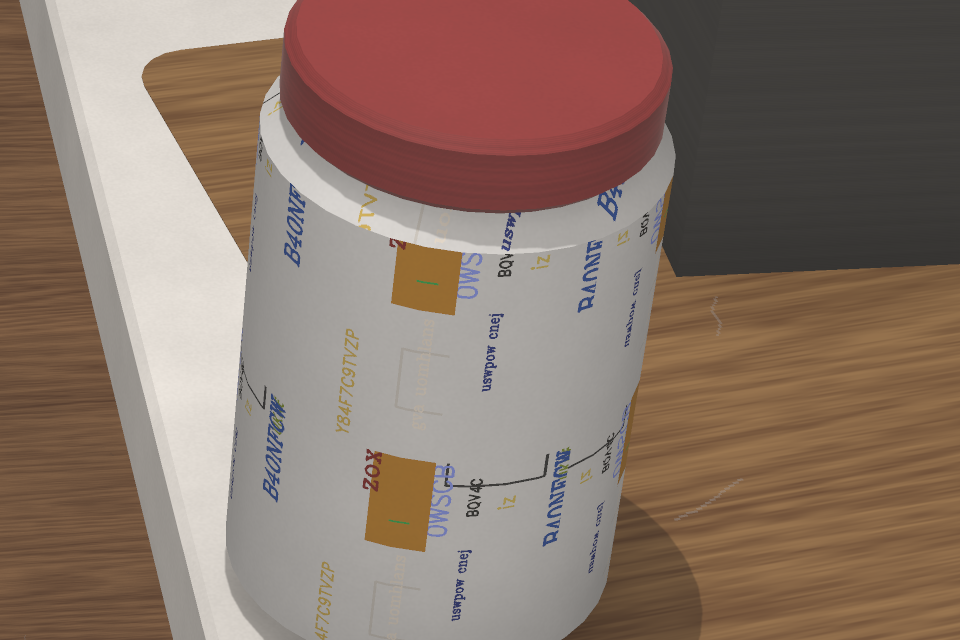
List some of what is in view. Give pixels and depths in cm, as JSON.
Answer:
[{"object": "jar", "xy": [446, 314], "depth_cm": 61.1}]

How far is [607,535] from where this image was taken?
668 millimetres

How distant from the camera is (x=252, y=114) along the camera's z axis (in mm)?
817

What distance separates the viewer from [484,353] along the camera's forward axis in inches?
24.25

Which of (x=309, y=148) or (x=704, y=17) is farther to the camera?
(x=704, y=17)

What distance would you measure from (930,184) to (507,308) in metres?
0.197

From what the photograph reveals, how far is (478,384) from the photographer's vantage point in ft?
2.033

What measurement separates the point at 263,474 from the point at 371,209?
0.069 m

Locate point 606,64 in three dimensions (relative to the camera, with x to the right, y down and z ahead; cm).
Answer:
(2.2, -4.4, 61.9)

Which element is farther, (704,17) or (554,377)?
(704,17)

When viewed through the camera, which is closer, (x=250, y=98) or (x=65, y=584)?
(x=250, y=98)

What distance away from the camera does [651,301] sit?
644 millimetres

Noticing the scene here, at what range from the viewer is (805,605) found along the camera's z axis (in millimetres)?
694

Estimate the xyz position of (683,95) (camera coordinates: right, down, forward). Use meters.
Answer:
(0.044, -0.049, 0.771)

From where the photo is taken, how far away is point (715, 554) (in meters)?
0.704

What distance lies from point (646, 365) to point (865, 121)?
0.072 meters

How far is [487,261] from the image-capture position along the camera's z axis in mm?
605

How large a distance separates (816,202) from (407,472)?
0.178m
